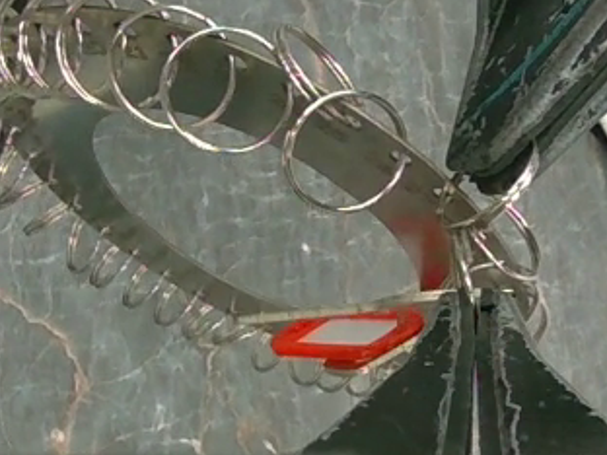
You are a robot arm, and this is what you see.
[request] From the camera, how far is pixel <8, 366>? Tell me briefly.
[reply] I'd say 39.6 cm.
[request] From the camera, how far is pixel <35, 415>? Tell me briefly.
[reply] I'd say 39.8 cm.
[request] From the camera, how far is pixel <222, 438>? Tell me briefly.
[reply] I'd say 44.3 cm.
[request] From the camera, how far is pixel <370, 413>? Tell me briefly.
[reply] I'd say 9.1 cm.
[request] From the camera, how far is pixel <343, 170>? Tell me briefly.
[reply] I'd say 15.9 cm.
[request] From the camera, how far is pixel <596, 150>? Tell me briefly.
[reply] I'd say 66.1 cm.
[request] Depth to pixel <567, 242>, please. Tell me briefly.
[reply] Maybe 62.3 cm.
